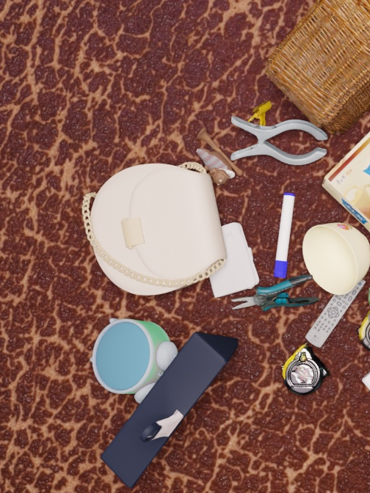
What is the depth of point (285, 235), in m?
1.12
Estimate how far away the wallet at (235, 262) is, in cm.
113.9
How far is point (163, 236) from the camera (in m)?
1.06
